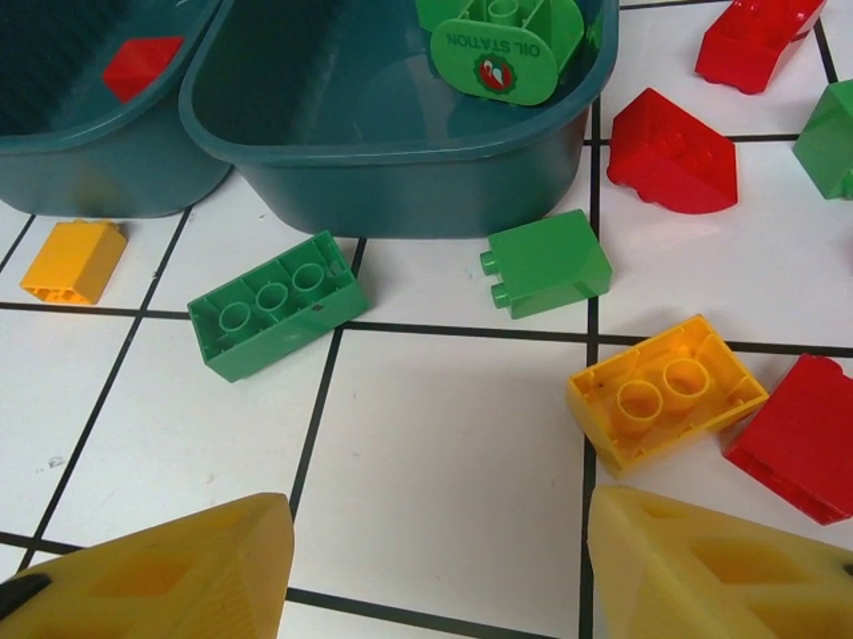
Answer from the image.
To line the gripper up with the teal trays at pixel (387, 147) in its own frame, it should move 15 mm to the left and 48 mm up.
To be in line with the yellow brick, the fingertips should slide 70 mm to the right.
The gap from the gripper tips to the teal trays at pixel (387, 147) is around 120 mm.
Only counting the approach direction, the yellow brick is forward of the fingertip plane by 64 mm.
